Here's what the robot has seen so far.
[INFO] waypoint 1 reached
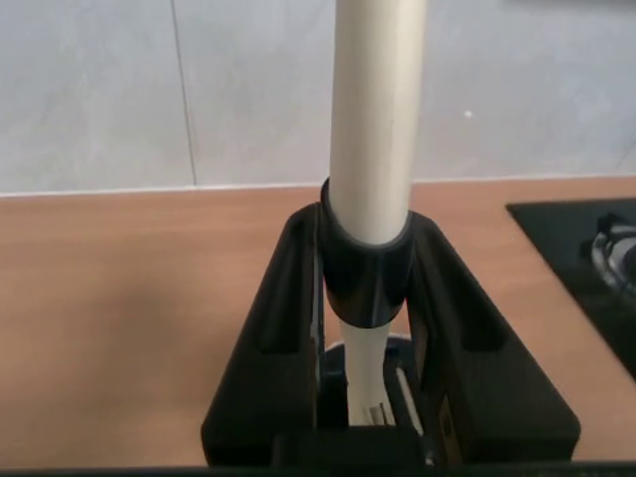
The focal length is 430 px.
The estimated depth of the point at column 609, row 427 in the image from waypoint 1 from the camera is 0.432 m.
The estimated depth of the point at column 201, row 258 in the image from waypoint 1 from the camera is 0.529 m.
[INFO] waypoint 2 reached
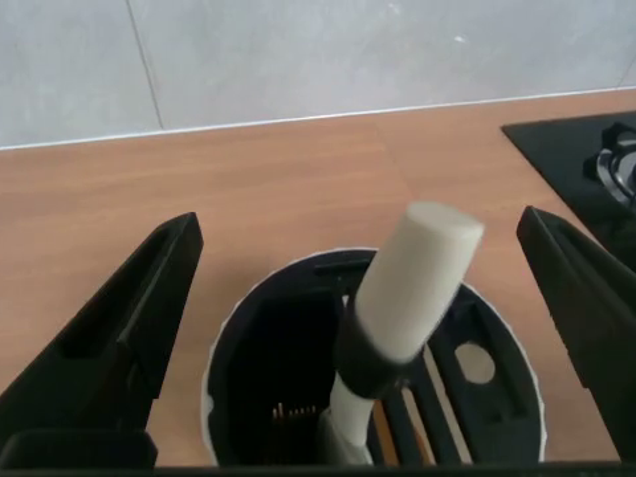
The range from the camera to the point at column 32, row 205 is 0.472 m.
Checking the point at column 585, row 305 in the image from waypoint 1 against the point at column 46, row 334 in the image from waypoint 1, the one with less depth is the point at column 46, row 334 in the image from waypoint 1.
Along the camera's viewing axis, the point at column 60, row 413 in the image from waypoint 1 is 0.380 m out.
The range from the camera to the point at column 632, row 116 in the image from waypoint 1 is 0.708 m.
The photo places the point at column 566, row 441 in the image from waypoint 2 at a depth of 0.333 m.
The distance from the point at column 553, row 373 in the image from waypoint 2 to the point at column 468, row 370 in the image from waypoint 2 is 0.258 m.
